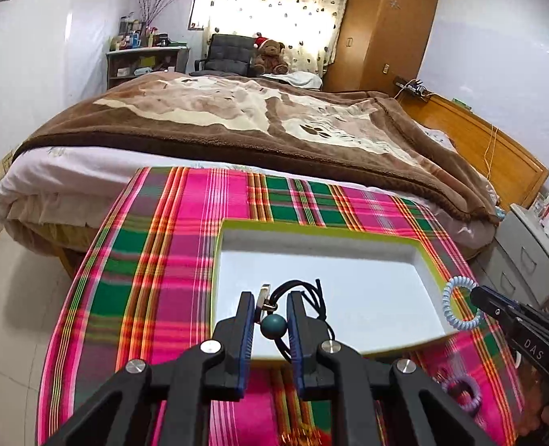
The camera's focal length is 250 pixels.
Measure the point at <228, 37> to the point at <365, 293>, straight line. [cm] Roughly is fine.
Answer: Looks like 254 centimetres.
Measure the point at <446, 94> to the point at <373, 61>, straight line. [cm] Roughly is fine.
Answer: Looks like 64 centimetres.
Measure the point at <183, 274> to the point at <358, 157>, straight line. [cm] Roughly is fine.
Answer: Looks like 66 centimetres.
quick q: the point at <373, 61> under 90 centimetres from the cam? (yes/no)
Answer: No.
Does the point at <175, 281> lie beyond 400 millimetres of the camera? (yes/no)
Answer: No.
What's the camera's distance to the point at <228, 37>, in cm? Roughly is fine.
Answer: Its depth is about 188 centimetres.
